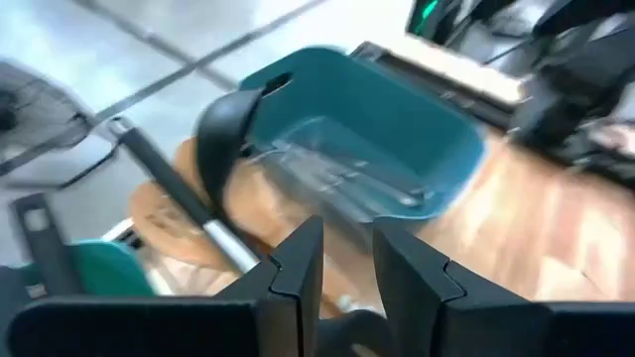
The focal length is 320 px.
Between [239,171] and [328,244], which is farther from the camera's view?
[328,244]

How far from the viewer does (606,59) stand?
1.419 feet

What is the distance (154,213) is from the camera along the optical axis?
0.273m

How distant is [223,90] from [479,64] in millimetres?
1490

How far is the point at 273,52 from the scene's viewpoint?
2139mm

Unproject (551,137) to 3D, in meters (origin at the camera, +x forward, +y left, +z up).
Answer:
(0.527, -0.383, 0.072)

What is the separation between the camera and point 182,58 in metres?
2.015

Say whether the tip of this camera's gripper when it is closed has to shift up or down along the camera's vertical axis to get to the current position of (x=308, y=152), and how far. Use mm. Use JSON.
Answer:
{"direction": "up", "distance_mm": 62}

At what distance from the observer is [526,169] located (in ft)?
1.669

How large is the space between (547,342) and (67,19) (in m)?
2.982

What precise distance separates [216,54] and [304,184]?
1.994m

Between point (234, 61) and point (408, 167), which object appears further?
point (234, 61)

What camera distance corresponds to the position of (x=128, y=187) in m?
1.405

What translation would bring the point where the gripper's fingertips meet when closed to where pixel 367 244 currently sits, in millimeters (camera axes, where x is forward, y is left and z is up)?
(268, -46, -55)

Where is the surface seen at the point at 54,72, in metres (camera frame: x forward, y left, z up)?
(1.826, 1.528, 0.622)

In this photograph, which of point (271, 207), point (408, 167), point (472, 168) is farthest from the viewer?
point (408, 167)

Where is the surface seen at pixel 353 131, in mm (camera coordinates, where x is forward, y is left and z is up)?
(510, -54, 79)

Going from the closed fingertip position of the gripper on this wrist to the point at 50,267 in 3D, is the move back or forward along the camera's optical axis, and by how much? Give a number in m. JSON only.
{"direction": "forward", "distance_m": 0.115}

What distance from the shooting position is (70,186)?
1.383 meters

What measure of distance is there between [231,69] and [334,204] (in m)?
1.859

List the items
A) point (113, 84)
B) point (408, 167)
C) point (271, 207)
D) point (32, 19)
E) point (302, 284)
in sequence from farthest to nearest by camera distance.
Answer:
point (32, 19), point (113, 84), point (408, 167), point (271, 207), point (302, 284)

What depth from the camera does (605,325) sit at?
1.38 inches

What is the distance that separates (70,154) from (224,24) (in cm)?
138.2

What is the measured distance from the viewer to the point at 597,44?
441 mm

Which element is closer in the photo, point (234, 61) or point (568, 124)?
point (568, 124)

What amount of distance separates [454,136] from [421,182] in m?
0.084

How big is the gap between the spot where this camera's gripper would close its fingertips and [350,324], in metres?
0.175
